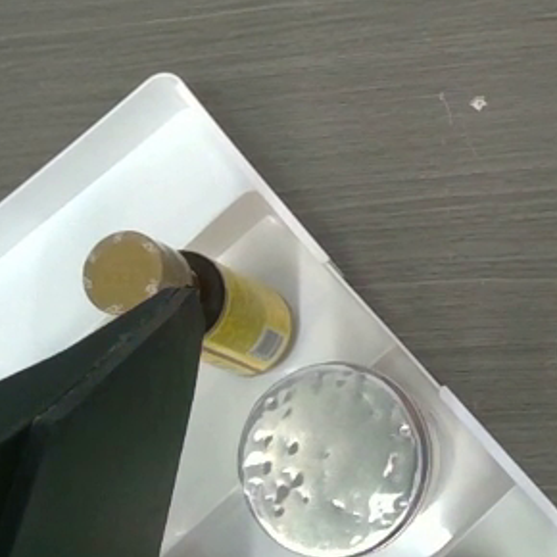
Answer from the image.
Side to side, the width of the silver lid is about 6cm.
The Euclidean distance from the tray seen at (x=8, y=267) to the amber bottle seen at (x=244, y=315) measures 18cm.
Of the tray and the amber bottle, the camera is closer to the amber bottle.
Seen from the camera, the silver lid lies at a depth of 25cm.
